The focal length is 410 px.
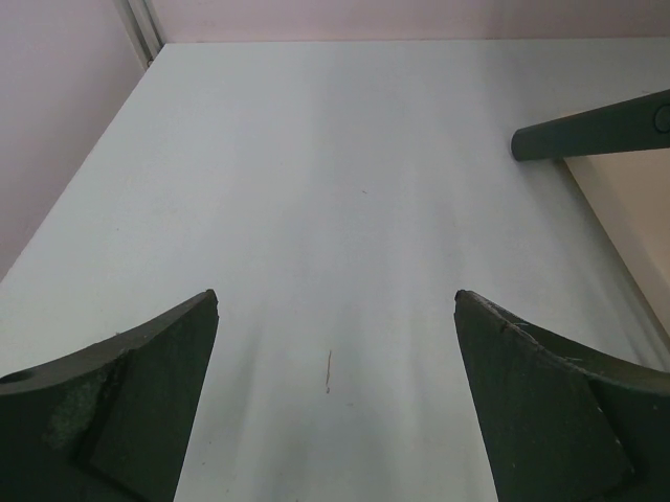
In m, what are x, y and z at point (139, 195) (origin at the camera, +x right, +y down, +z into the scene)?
(-0.162, -0.048, 0.330)

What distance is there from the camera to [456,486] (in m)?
0.19

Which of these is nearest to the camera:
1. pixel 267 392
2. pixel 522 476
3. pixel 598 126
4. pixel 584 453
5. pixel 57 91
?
pixel 584 453

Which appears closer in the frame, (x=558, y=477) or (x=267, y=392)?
(x=558, y=477)

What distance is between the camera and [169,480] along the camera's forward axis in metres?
0.11

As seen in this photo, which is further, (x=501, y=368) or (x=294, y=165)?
(x=294, y=165)

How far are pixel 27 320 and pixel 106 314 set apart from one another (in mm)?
52

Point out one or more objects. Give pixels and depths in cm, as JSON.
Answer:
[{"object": "shelf", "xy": [633, 204], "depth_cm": 27.9}]

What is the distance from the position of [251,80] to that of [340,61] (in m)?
0.10

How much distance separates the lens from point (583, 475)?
0.240 ft

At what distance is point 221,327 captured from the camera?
247 mm

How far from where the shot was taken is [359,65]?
45.0 centimetres

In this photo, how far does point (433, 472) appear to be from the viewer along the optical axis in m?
0.19

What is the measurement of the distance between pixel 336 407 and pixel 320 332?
0.149ft

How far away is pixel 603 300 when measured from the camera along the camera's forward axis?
9.79 inches

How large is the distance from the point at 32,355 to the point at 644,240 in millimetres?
382

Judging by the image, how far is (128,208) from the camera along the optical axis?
0.32 meters

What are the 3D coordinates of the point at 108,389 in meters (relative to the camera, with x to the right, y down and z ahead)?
(-0.046, 0.027, 0.081)
